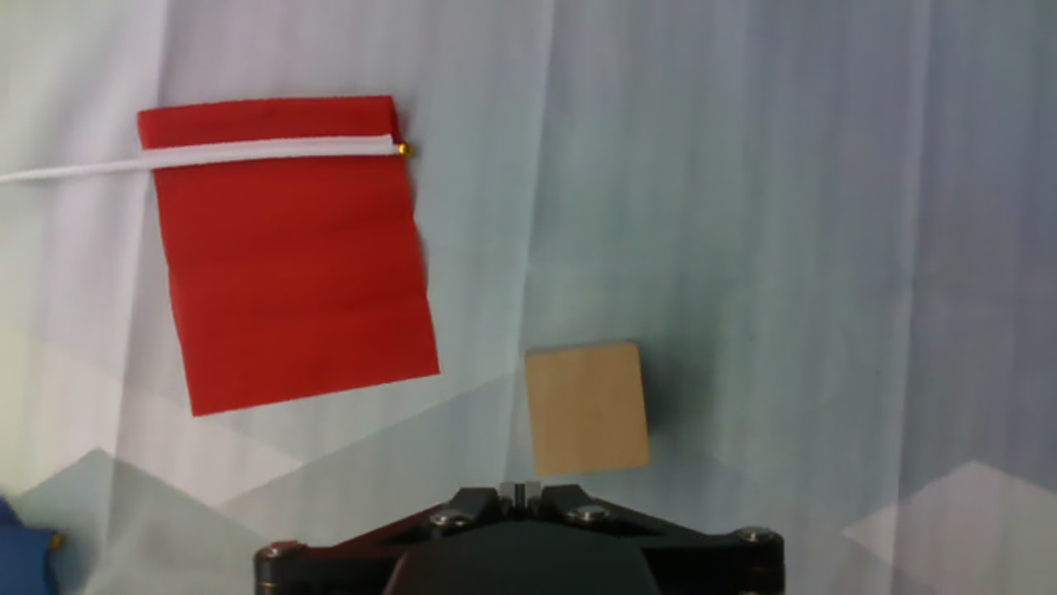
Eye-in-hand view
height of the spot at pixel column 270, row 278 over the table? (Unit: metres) 0.000 metres
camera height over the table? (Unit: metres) 0.427 metres
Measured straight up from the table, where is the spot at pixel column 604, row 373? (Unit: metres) 0.056 metres
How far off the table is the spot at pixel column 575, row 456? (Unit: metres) 0.056 metres
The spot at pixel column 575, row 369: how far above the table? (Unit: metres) 0.056 metres
